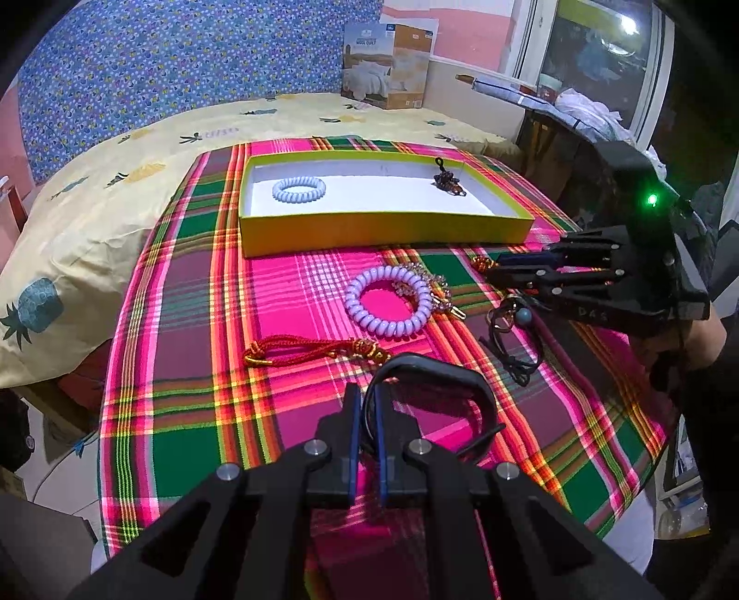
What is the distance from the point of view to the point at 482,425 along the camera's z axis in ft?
0.413

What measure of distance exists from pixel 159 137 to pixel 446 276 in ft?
3.586

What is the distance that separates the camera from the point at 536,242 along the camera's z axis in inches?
11.06

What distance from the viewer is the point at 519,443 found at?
0.129m

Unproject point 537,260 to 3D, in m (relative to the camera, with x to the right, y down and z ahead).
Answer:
(0.138, -0.046, 0.195)

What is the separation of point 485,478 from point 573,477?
11.6cm

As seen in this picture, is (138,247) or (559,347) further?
(138,247)

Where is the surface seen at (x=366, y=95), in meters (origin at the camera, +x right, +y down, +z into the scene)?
(0.002, -1.207, 1.203)

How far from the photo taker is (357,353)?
15.5 centimetres

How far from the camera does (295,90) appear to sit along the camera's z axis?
1133mm

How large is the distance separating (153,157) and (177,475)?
0.839m

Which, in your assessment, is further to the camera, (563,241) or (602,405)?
(563,241)

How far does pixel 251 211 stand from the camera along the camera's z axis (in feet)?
0.770

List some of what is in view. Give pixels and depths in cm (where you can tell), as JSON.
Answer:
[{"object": "yellow-green tray", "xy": [384, 236], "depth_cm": 21.2}, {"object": "black bangle", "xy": [439, 388]}, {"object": "table", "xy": [194, 416], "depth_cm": 11.6}]

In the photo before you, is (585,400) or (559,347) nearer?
(585,400)

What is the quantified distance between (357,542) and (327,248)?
0.188m

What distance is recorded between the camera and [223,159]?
320 millimetres

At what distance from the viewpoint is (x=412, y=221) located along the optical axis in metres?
0.209
